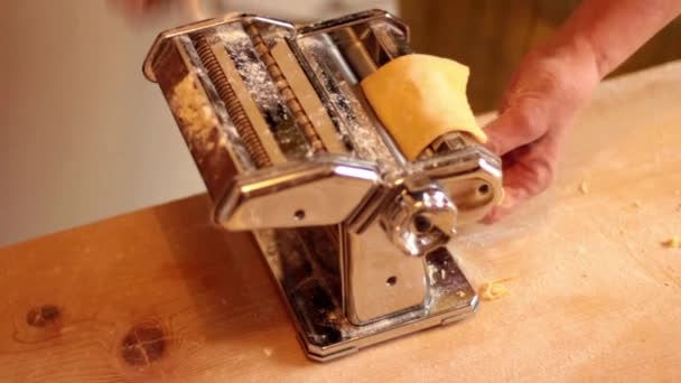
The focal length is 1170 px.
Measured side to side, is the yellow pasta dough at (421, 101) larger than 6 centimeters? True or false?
True
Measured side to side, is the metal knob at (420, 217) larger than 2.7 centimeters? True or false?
True
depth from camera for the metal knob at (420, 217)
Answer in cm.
63.0 centimeters
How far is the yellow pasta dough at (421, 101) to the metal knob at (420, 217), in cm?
8.1 centimeters
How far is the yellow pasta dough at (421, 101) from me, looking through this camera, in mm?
677 millimeters
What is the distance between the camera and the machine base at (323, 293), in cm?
72.7 centimeters
